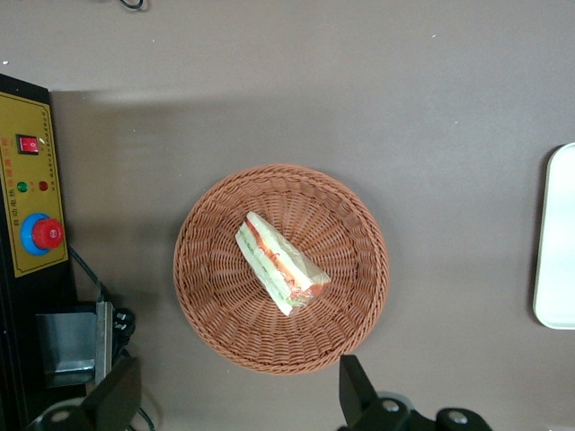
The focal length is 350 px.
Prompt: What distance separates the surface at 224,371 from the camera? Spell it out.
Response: Fifty-six centimetres

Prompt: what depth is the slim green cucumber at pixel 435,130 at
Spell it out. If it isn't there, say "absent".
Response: absent

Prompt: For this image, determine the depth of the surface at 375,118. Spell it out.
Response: Fifty centimetres

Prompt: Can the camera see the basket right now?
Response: Yes

